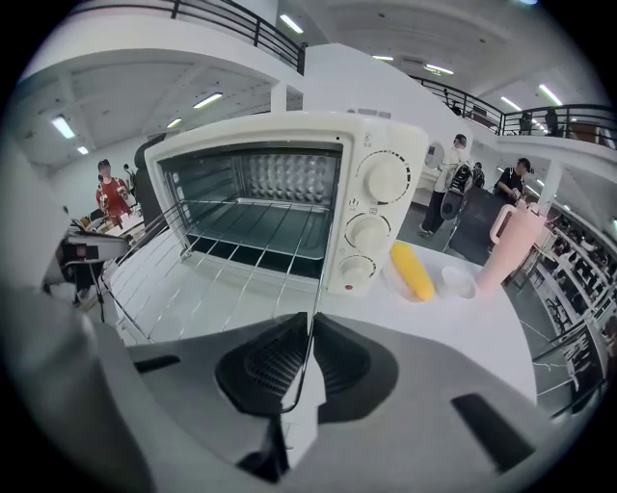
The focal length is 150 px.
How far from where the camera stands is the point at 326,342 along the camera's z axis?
0.086 m

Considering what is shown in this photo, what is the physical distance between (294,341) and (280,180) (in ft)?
1.333

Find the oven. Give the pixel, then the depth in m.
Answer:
(381, 193), 0.125 m

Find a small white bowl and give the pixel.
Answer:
(458, 281)

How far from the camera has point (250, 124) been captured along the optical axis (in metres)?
0.117

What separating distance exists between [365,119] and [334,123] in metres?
0.028

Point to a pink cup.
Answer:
[506, 246]

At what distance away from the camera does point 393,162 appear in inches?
4.41

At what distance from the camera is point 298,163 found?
36.2cm

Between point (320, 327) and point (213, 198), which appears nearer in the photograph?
point (320, 327)

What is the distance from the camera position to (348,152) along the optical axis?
12.3 cm

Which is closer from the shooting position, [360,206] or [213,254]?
[360,206]

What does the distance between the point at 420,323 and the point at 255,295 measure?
0.317 m

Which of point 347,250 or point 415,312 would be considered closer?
point 347,250

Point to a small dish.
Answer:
(395,280)

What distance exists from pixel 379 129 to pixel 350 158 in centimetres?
3.8

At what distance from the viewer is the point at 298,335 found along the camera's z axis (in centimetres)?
8.9

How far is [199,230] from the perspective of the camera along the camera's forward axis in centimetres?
26.8

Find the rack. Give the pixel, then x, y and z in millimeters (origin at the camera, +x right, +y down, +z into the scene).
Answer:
(222, 270), at (-177, 60, 263)

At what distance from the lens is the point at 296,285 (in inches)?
9.98

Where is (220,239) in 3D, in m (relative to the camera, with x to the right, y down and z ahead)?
(-0.163, -0.003, 0.238)

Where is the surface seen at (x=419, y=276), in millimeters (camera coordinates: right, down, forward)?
(232, 77, 257)
